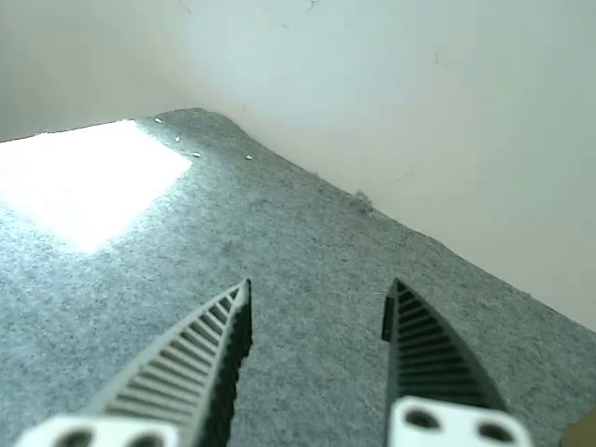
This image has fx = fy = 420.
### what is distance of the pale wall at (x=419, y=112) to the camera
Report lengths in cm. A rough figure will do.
48 cm.

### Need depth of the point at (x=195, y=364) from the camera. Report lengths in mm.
94 mm.

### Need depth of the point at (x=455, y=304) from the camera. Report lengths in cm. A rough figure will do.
43 cm.

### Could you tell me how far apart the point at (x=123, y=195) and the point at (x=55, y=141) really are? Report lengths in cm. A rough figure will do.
10 cm.

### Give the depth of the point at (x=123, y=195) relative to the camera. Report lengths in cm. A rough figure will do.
38 cm.

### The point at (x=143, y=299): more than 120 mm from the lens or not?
Yes.

